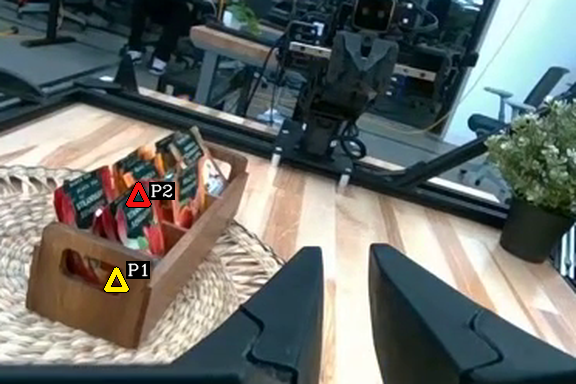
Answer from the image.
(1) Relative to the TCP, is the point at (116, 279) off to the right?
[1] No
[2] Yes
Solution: 1
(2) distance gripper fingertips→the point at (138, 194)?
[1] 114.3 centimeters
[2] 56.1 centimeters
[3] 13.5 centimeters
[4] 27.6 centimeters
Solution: 4
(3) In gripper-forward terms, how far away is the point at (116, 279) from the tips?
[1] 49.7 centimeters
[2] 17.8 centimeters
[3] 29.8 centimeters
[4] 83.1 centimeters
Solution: 2
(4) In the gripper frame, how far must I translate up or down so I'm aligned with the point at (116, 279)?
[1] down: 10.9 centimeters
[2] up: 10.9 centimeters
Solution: 1
